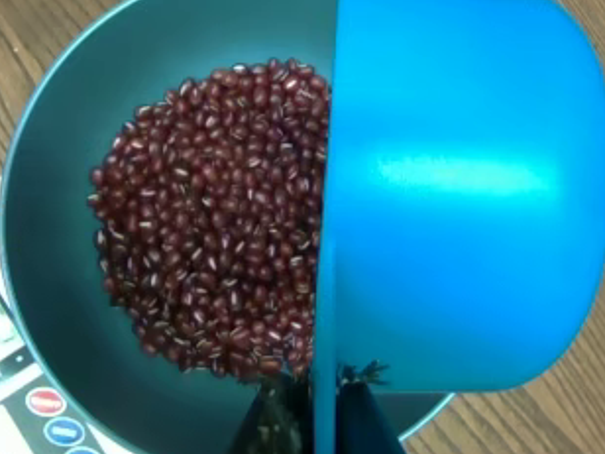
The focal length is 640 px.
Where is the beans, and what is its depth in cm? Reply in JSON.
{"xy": [220, 236], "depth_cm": 23.9}
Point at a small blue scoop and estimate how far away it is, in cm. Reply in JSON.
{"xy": [464, 197], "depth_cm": 10.1}
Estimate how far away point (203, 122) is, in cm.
25.0
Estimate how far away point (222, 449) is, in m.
0.204
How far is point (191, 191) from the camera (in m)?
0.241
